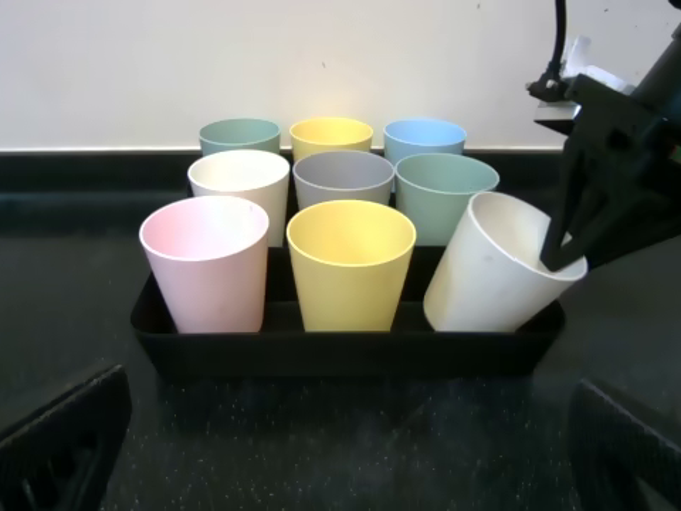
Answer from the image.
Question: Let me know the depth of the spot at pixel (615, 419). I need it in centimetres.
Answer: 8.5 cm

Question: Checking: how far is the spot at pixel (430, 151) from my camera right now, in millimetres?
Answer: 398 mm

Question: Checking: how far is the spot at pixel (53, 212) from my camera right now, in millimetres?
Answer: 465 mm

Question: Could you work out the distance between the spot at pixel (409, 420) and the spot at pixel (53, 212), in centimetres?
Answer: 41.8 cm

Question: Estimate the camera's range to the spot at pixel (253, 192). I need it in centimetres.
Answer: 32.0 cm

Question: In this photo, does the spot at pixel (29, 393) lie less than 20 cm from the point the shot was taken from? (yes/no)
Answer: no

